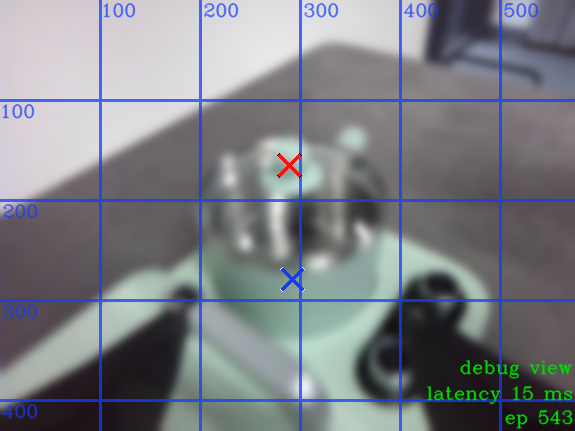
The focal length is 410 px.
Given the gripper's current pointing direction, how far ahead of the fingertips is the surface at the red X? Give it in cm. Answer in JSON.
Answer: {"value_cm": 19.3}
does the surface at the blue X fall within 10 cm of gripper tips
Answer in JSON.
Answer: {"value": false}
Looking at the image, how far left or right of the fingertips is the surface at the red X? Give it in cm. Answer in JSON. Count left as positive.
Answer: {"left_cm": 0.4}
